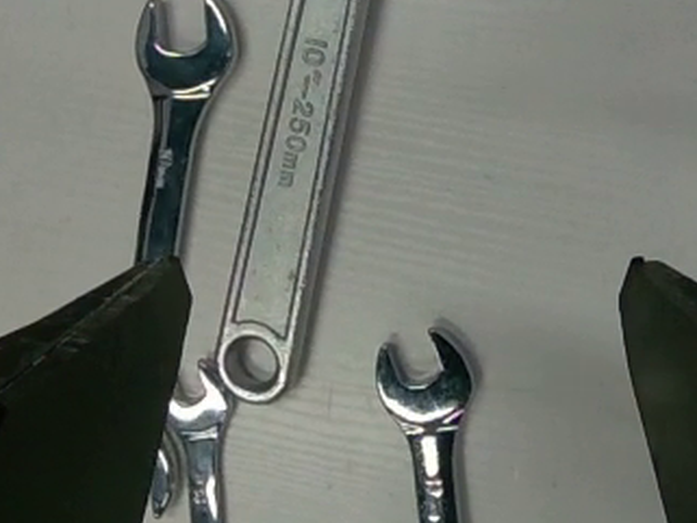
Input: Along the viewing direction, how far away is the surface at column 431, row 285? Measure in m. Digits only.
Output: 0.250
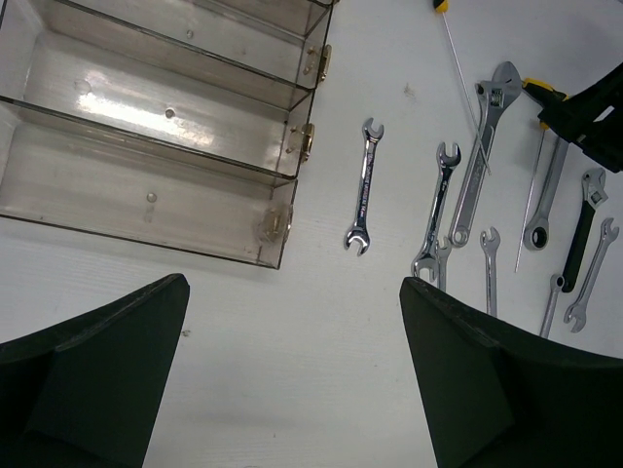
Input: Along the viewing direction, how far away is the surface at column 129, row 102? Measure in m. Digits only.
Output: 0.332
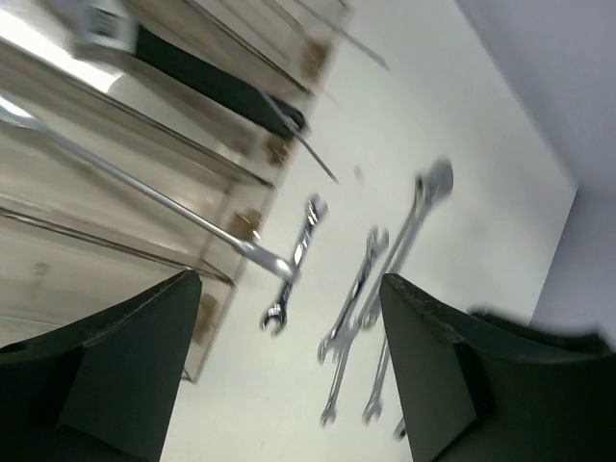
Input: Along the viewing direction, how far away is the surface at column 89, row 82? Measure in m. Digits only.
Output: 0.254
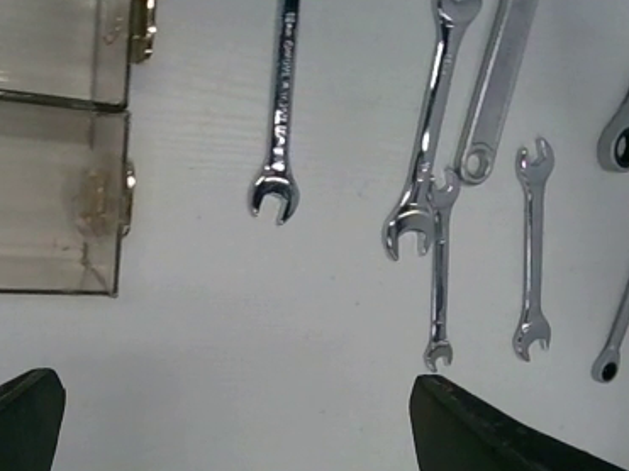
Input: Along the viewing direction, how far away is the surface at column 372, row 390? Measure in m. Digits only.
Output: 0.432
